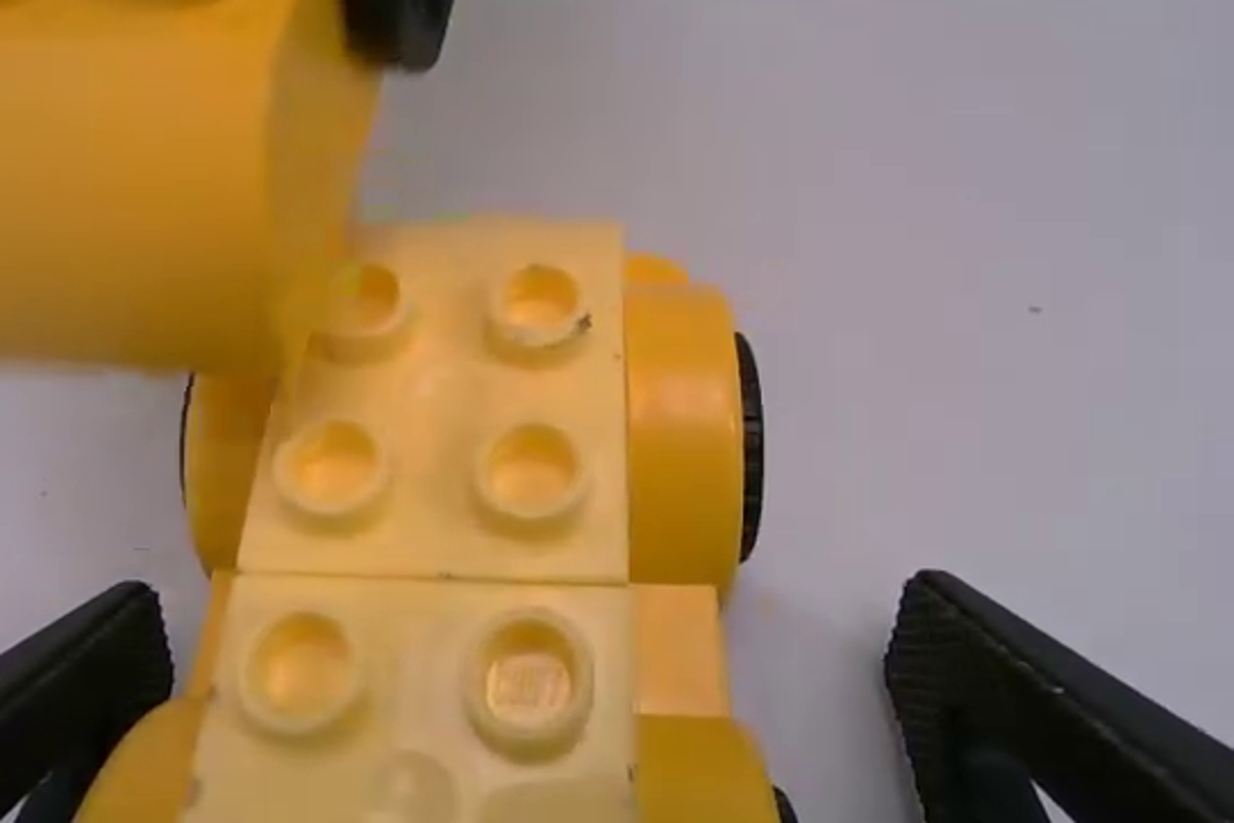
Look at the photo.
Query: Would the yellow studded block at (444, 444) make it through a 7 centimeters-wide passage?
A: Yes
B: No
Result: A: Yes
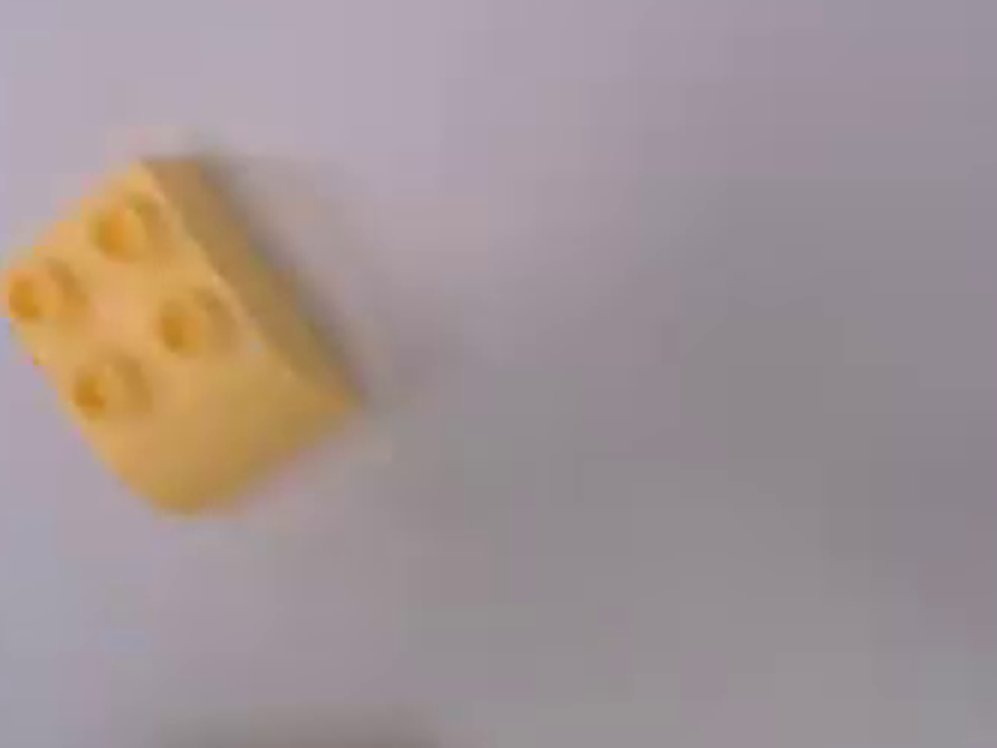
Query: Would the small yellow plastic block at (172, 336) make it through a 2 centimeters-wide passage?
A: Yes
B: No
Result: B: No
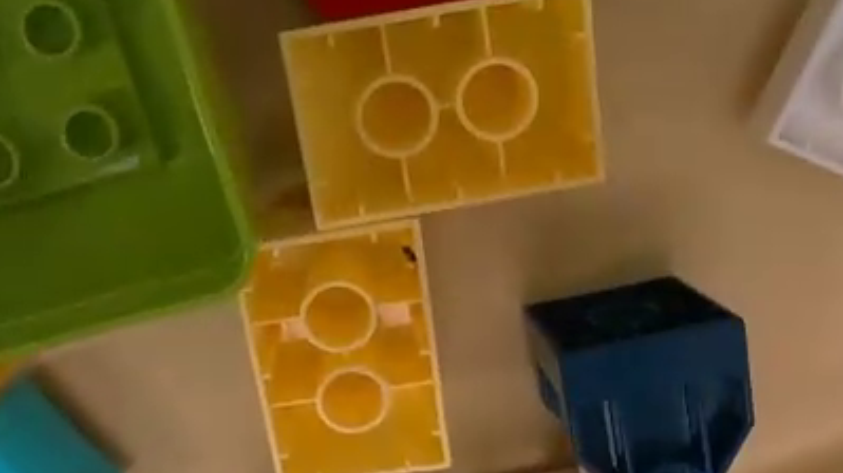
Query: Would the yellow block at (457, 104) make it through a 6 centimeters-wide passage?
A: No
B: Yes
Result: B: Yes
